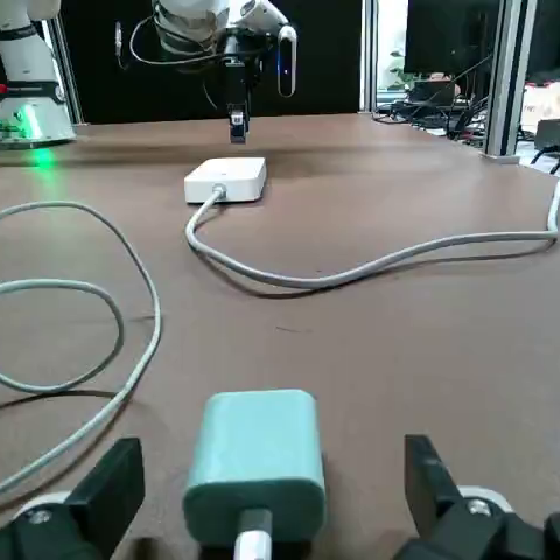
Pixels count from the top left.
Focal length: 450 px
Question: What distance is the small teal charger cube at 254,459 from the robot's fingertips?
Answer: The distance separating the small teal charger cube at 254,459 from the fingertips is 0.020 m.

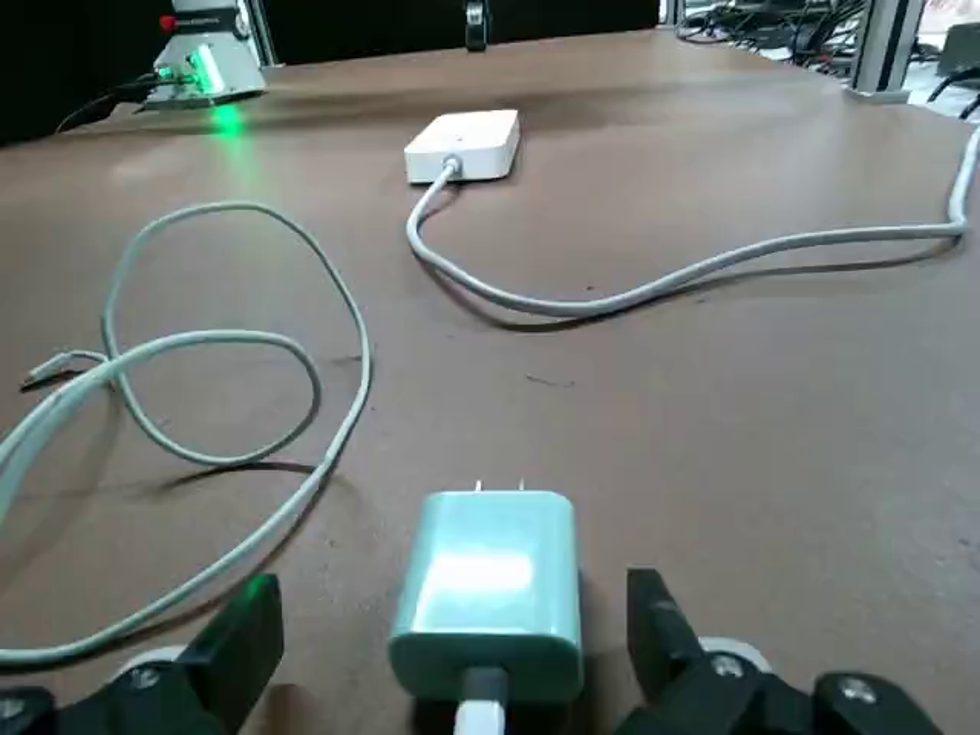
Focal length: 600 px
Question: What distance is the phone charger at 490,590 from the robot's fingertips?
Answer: The distance separating the phone charger at 490,590 from the fingertips is 0.027 m.

